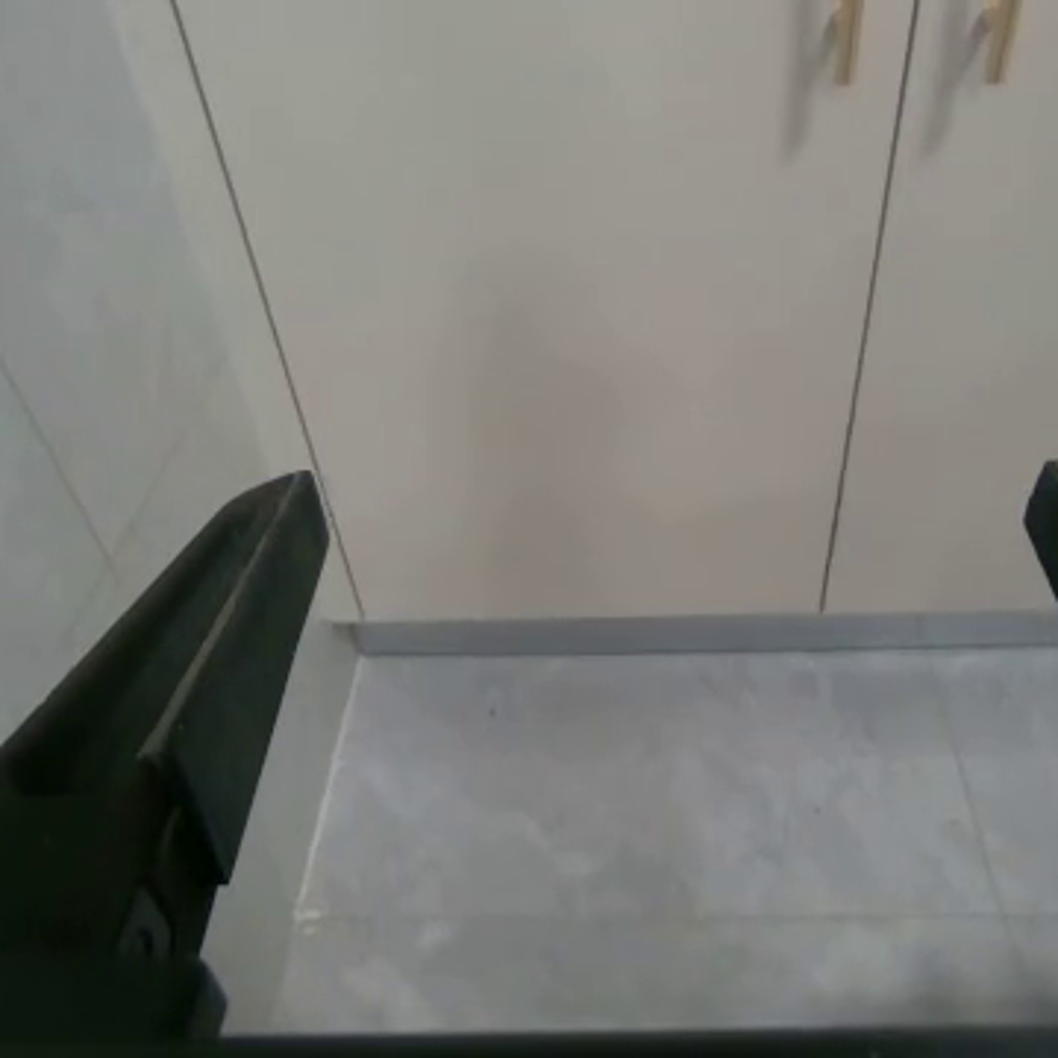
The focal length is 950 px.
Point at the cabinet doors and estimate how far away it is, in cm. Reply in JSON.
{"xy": [556, 295], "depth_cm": 62.3}
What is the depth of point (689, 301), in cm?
62.5
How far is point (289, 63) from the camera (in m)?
0.523
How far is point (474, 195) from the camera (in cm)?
57.6
